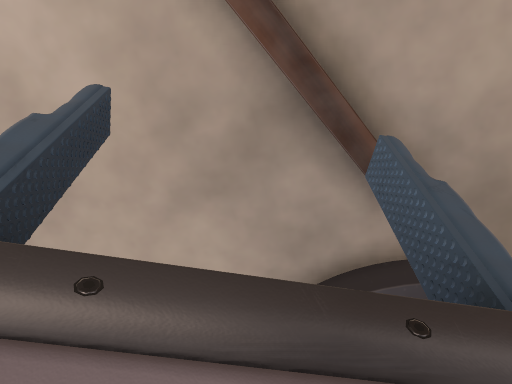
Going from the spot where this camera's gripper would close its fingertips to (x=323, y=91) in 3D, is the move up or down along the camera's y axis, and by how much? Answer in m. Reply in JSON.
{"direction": "up", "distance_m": 0.065}

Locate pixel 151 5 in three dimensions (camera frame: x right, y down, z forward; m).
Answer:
(-0.094, -0.168, 0.381)

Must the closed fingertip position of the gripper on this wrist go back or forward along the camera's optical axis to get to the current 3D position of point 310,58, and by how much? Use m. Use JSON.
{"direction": "forward", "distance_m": 0.170}

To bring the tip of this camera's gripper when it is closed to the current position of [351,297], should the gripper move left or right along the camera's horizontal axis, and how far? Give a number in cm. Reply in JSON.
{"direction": "right", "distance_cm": 2.3}

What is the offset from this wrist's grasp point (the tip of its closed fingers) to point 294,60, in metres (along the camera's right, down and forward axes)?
(0.040, -0.089, 0.170)

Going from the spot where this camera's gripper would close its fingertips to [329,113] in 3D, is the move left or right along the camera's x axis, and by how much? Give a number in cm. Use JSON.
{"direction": "right", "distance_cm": 7.5}

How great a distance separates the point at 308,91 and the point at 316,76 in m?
0.015

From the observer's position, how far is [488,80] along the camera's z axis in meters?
0.418

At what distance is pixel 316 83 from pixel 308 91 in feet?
0.033

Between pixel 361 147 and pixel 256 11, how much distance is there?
16.3cm

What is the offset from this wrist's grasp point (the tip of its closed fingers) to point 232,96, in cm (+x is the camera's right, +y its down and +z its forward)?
(-1.8, -6.7, 21.6)

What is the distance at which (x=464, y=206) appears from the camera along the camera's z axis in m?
0.151

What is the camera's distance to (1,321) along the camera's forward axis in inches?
2.42

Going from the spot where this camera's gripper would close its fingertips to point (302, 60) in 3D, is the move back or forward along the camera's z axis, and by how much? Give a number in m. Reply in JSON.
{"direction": "forward", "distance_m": 0.170}

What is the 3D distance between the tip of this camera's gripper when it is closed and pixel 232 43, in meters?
0.222

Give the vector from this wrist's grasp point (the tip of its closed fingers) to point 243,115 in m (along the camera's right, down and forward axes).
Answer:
(-0.008, -0.050, 0.225)

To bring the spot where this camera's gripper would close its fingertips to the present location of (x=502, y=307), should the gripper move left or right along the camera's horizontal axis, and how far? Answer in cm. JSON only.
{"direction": "right", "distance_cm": 6.7}

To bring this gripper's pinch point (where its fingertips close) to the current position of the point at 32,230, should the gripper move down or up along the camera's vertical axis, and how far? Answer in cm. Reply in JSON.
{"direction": "down", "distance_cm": 4.0}

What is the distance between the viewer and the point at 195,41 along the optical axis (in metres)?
0.396

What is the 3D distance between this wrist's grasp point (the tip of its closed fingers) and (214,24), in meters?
0.225
